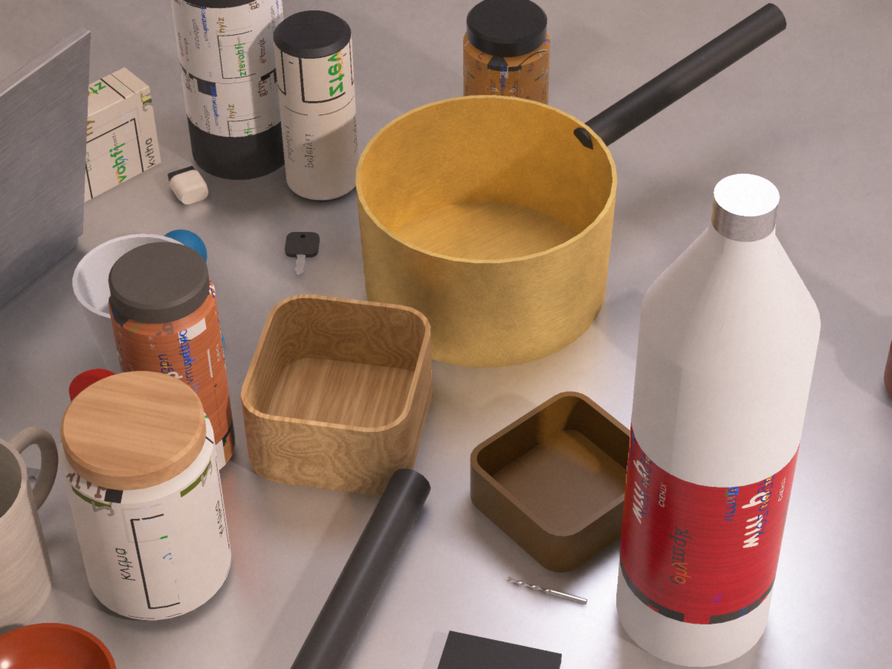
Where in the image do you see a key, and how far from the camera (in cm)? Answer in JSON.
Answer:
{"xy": [302, 247], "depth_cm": 129.8}

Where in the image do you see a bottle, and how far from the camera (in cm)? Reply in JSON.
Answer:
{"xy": [715, 434], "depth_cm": 91.3}

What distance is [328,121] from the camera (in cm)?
128.3

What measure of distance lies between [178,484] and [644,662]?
0.921 ft

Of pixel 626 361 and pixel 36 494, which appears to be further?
pixel 626 361

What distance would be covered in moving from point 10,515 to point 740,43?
591 millimetres

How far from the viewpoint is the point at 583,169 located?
1264 millimetres

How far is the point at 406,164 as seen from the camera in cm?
128.1

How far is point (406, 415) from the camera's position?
1.11 metres

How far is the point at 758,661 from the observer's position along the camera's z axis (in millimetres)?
1050

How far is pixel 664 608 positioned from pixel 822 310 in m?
0.32

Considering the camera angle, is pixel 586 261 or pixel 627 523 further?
pixel 586 261

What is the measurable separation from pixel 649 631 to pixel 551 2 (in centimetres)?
64.0

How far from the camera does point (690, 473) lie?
3.077 feet

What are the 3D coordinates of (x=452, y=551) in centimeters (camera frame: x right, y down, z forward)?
(0.4, 12.9, 110.9)

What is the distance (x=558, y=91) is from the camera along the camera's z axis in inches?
56.16

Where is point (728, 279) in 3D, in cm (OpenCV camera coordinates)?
(13.2, -2.6, 87.2)

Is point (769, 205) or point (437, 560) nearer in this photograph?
point (769, 205)

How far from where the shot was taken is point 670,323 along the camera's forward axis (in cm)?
89.4
